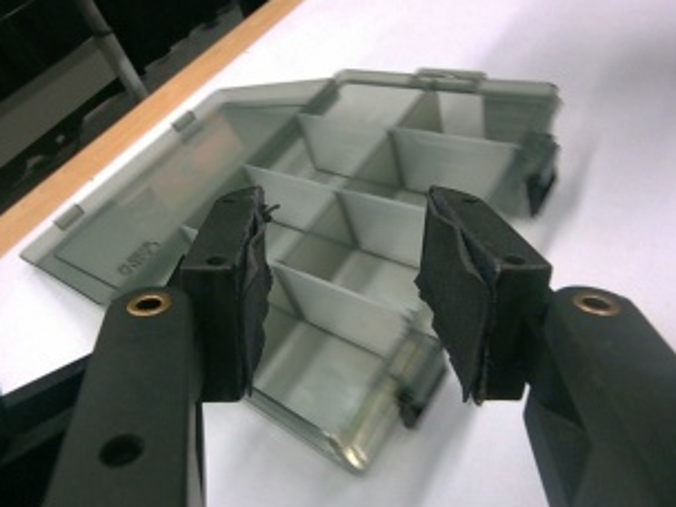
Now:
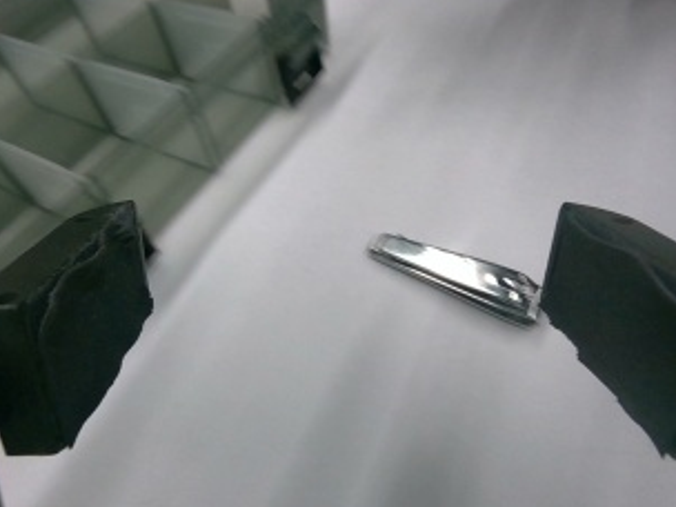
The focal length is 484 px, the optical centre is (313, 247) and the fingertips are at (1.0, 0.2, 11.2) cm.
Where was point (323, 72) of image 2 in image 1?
[557, 182]
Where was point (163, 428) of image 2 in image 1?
out of view
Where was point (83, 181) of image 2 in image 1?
[409, 318]
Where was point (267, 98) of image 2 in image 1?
[511, 213]
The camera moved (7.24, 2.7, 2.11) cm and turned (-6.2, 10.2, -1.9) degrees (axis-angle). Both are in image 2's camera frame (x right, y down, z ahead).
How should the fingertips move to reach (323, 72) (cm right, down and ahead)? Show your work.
Same point in image 1: (557, 182)
Lens distortion: small
Corrected for the turn = (557, 182) rotated by (6.2, -10.2, 1.9) degrees = (463, 140)
Disparity in x = 463 − 323 = 140 px
Pixels from centre = 463 − 313 = 150 px
Depth = (focal length × move right − pixels from centre × move ahead) / disparity = (484 × 7.24 − 150 × 2.11) / 140 = (3504.16 − 316.5) / 140 = 3187.66 / 140 = 22.8 cm
Right of the camera = (x − centre x) × depth / focal length = (323 − 313) × 22.8 / 484 = 0.5 cm
Down from the camera = (y − centre y) × depth / focal length = (72 − 247) × 22.8 / 484 = -8.2 cm
Offset = (right, down, depth) − fingertips = (0.5, -8.2, 22.8) − (1.0, 0.2, 11.2) = (-0.5, -8.4, 11.6) cm
If I closed now, would that point be between the fingertips? no
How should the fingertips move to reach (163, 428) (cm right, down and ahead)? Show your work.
Same point in image 1: out of view, so can't triangulate
Depth ≈ 14.1 cm
Right of the camera = (x − centre x) × depth / focal length = (163 − 313) × 14.1 / 484 = -4.4 cm
Down from the camera = (y − centre y) × depth / focal length = (428 − 247) × 14.1 / 484 = 5.3 cm
Offset = (right, down, depth) − fingertips = (-4.4, 5.3, 14.1) − (1.0, 0.2, 11.2) = (-5.4, 5.1, 2.9) cm
If I closed now, would that point be between the fingertips? no
